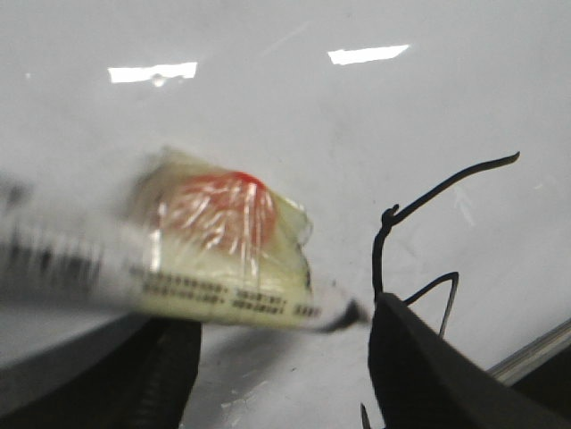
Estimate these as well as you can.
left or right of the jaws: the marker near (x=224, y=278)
With the gripper as reference, the marker near (x=224, y=278) sits to the left.

